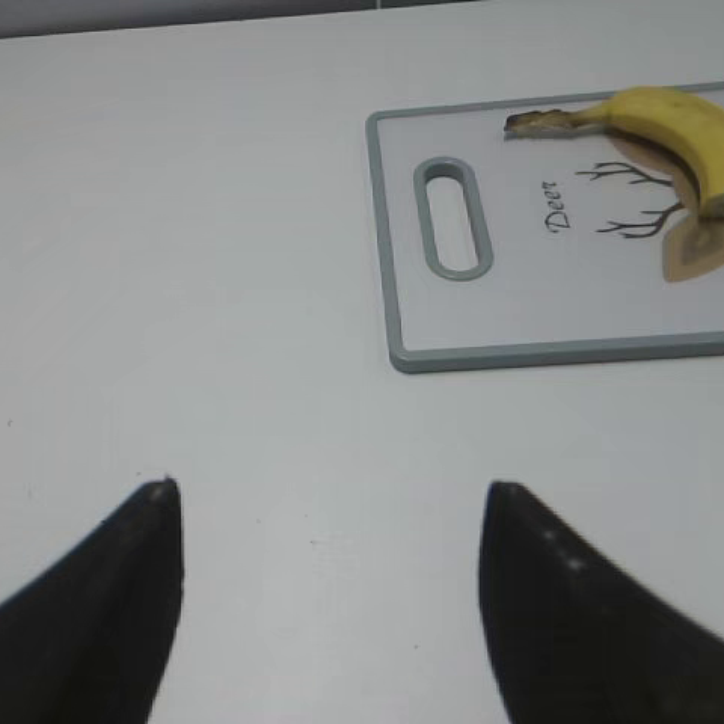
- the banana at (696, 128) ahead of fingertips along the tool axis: 14.6 inches
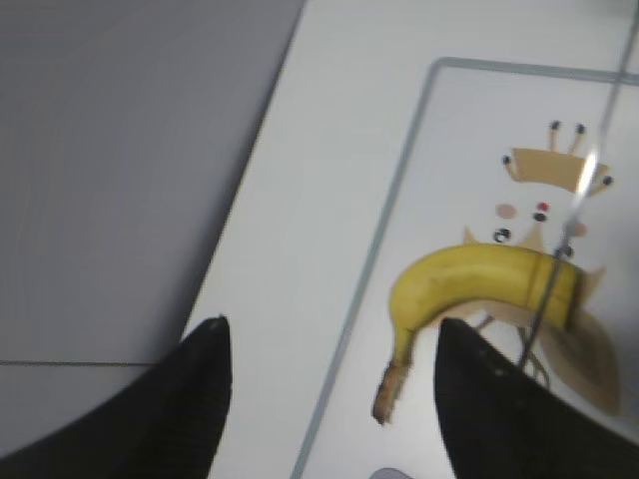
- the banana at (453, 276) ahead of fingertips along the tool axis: 7.3 inches
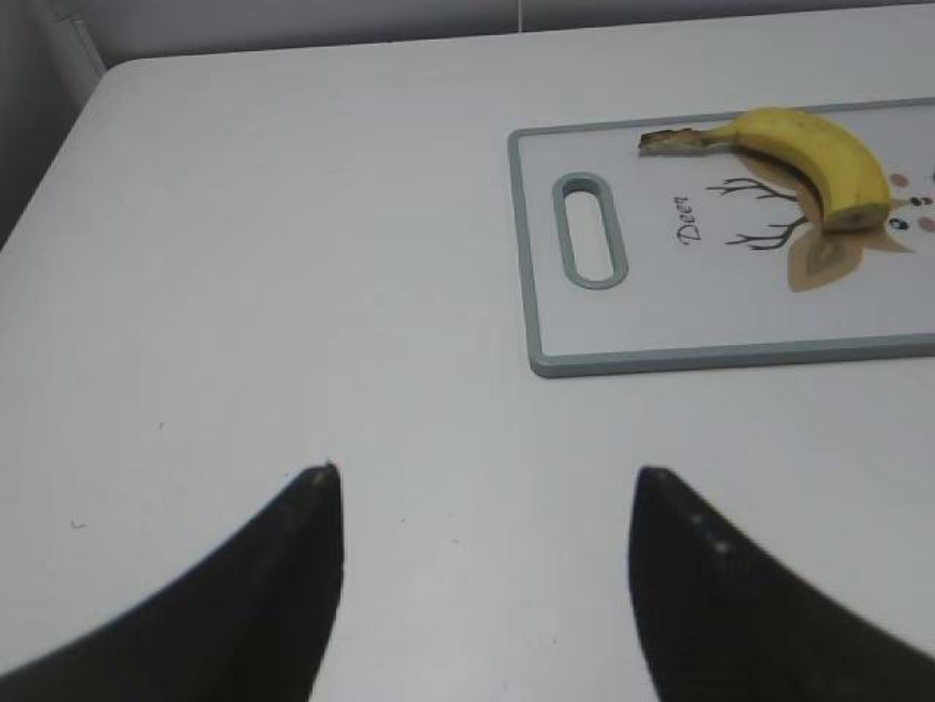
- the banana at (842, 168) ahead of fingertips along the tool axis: 14.1 inches
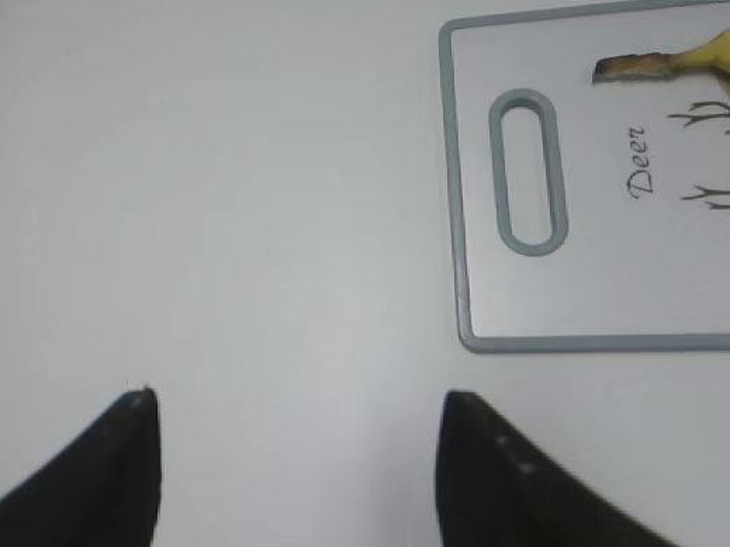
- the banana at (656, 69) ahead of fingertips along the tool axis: 13.2 inches
